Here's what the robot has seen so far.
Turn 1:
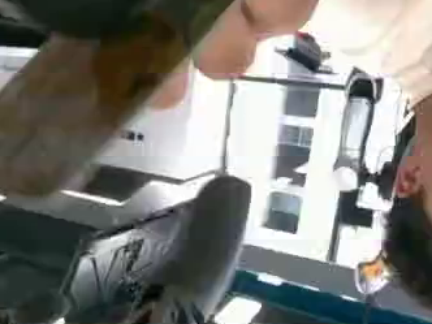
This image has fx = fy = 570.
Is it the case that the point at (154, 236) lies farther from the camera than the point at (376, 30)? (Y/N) Y
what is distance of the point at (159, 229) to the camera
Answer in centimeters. About 324 cm from the camera.
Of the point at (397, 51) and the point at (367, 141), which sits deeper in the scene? Looks like the point at (367, 141).
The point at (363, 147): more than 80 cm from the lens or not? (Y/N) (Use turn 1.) Y
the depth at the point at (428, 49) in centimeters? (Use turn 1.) The camera is 71 cm from the point at (428, 49).
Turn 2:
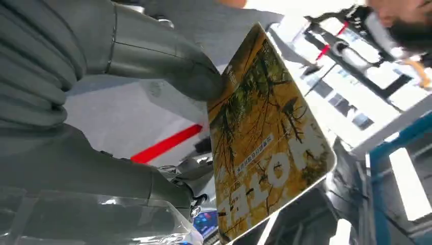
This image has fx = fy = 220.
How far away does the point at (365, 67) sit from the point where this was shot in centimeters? It's about 158 cm away.
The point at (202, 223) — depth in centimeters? The camera is 563 cm from the point at (202, 223).
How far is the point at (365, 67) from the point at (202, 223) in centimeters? Estimated: 522 cm.
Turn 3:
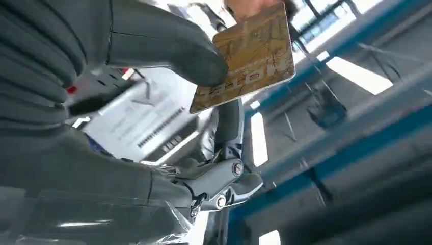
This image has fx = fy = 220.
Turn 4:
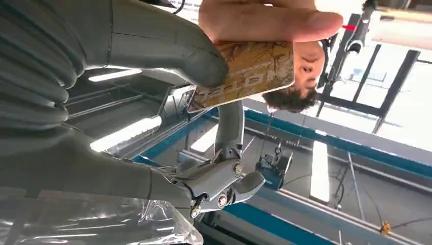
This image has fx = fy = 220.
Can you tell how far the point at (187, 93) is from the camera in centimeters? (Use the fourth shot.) The depth is 303 cm.
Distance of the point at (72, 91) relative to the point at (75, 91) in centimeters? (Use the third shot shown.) ~2 cm
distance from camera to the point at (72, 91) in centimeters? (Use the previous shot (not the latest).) Around 106 cm.
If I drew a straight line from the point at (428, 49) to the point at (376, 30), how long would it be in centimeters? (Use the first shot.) They're about 7 cm apart.
